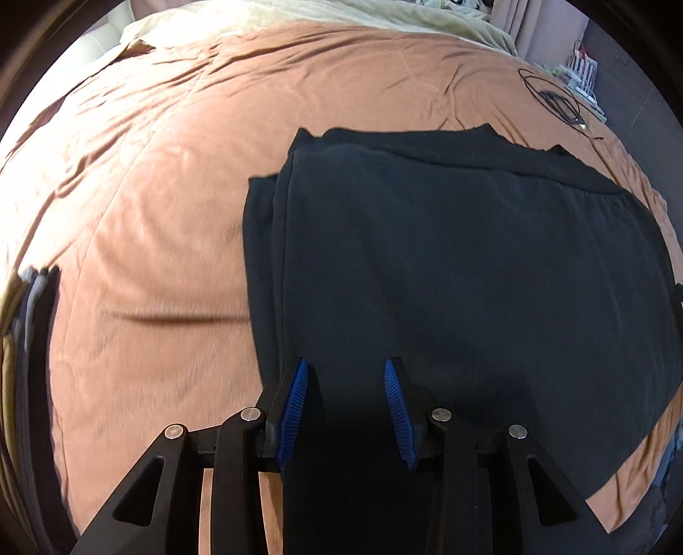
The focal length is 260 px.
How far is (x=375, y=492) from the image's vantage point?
10.0 cm

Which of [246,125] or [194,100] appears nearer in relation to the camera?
[246,125]

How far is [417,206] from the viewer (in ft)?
0.515

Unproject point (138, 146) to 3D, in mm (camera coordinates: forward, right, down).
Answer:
(232, -275, -203)

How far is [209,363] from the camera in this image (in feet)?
0.425

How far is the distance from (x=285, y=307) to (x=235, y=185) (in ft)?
0.410

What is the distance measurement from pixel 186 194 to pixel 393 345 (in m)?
0.202

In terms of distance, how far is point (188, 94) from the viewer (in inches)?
11.40

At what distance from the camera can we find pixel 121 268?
0.503 feet

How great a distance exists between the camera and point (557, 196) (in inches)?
6.70

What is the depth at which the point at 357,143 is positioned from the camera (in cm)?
18.3

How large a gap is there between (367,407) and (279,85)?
0.402 meters

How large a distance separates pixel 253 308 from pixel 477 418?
0.432ft

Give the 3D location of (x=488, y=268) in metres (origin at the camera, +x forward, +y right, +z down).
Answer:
(0.142, 0.090, -0.017)

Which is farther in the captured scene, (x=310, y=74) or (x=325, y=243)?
(x=310, y=74)

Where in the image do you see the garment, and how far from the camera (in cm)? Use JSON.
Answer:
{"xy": [469, 273], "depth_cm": 14.0}

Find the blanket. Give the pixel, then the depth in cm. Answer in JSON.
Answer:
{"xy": [162, 170], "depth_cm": 20.2}

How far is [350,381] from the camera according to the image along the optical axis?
0.119m

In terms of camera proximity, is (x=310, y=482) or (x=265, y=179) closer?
(x=310, y=482)
